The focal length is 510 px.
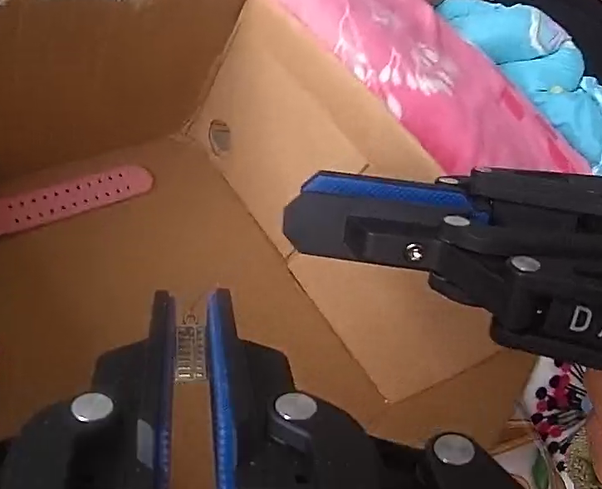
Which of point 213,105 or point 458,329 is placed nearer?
point 458,329

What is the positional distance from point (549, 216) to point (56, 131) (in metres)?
0.215

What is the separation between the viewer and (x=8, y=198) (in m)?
0.215

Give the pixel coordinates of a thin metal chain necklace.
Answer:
(188, 349)

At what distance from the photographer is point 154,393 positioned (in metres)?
0.085

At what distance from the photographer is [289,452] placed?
0.080 m

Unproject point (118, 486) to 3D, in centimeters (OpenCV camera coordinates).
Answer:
(-2.6, 3.8, 6.9)

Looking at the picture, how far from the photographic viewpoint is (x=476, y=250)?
0.395ft

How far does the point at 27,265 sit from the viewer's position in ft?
0.683

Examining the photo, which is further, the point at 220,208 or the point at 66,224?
the point at 220,208

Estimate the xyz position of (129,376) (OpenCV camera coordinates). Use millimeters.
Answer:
(-31, 25, 89)

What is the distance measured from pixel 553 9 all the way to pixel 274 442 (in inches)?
33.86

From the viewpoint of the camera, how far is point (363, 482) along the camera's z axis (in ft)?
0.228

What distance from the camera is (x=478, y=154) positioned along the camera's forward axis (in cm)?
41.7

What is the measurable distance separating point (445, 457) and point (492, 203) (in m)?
0.110

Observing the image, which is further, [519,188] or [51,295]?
[51,295]

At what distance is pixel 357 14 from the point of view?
1.528 feet
